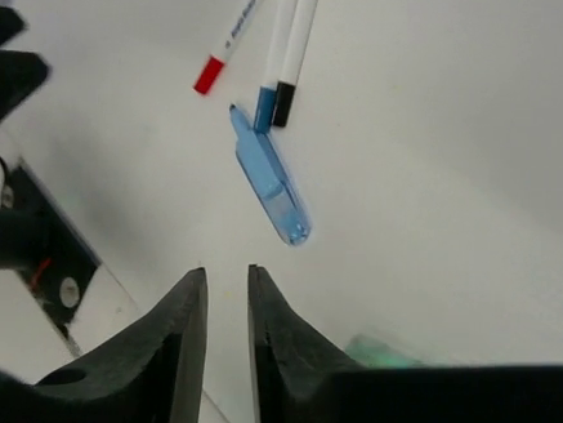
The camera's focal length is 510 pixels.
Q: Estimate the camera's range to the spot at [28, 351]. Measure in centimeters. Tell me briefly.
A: It's roughly 53 centimetres from the lens.
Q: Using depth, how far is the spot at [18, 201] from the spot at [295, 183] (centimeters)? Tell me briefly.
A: I get 37 centimetres.
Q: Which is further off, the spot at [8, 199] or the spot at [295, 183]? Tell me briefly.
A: the spot at [8, 199]
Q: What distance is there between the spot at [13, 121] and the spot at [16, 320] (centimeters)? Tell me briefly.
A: Estimated: 24 centimetres.
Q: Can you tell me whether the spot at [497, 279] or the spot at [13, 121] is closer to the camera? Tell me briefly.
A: The spot at [497, 279] is nearer the lens.
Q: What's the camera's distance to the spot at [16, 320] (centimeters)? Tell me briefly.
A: About 55 centimetres from the camera.
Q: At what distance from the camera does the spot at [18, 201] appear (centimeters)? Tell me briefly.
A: It's roughly 56 centimetres from the lens.
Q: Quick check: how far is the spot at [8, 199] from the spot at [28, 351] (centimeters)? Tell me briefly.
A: That's roughly 18 centimetres.
